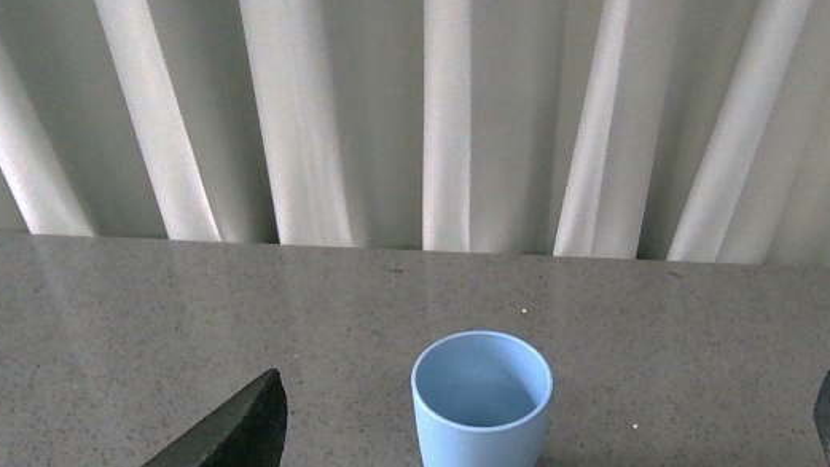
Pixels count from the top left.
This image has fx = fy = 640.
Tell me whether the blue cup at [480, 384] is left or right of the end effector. Left.
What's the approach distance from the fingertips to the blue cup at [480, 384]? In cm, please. Approx. 23.0cm.
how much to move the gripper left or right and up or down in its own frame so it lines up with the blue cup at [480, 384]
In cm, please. Left 1.2cm, down 19.9cm.
